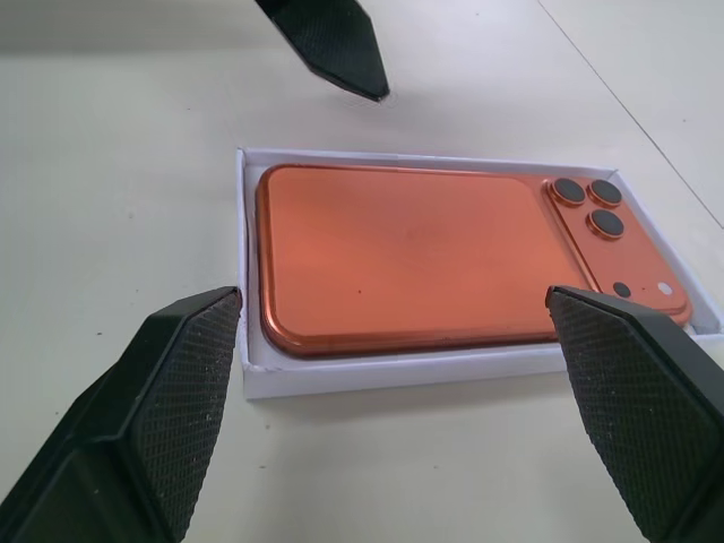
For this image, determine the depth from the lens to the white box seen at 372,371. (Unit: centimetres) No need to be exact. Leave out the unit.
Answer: 14
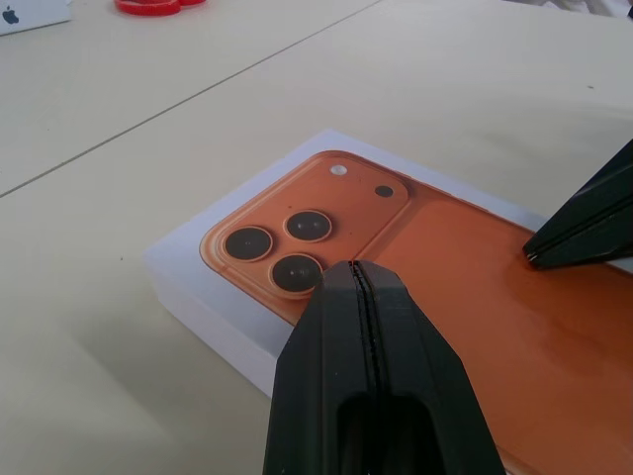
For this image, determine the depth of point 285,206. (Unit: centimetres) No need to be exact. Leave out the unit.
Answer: 13
